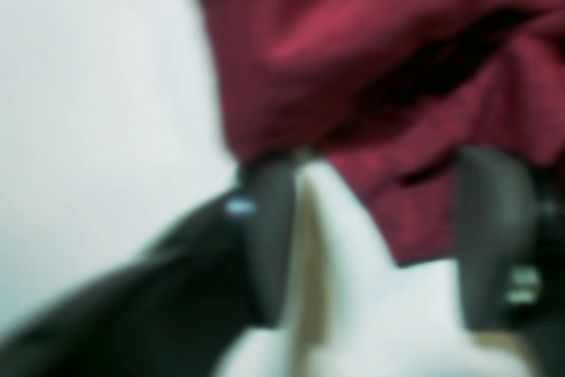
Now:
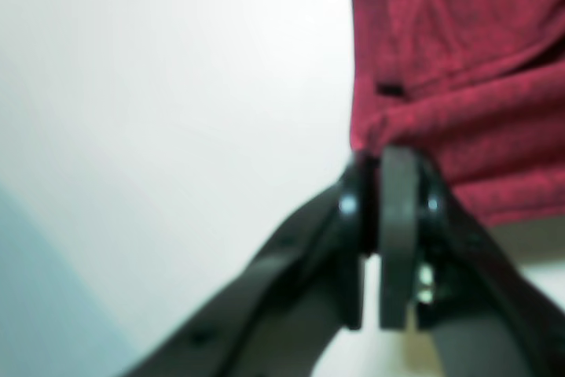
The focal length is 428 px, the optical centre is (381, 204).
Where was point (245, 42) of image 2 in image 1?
out of view
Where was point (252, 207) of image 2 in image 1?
out of view
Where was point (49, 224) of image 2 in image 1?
out of view
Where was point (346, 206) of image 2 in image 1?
on the gripper
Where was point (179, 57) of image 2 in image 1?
out of view
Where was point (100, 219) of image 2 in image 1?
out of view
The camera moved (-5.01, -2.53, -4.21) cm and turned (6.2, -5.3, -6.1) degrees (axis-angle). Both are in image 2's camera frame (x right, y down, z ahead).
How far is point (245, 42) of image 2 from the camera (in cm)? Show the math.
Match in image 1: out of view, so can't triangulate
Depth by eye ~ 18.7 cm
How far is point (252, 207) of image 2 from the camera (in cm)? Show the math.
Match in image 1: out of view, so can't triangulate
Depth by eye ~ 19.0 cm
